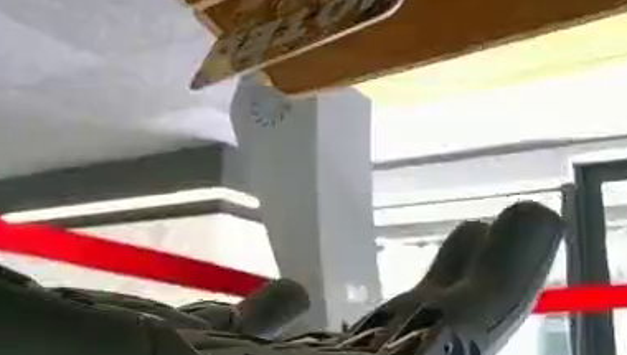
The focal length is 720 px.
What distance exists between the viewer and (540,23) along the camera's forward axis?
0.148 metres

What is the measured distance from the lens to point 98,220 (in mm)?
2920

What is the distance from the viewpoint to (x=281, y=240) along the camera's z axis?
121.7 cm

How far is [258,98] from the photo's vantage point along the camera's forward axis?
50.34 inches

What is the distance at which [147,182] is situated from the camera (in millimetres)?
2869

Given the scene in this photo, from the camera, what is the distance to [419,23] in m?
0.167

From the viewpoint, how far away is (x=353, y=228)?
1254 mm

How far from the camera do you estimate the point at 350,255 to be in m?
1.235

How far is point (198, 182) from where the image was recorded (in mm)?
2809
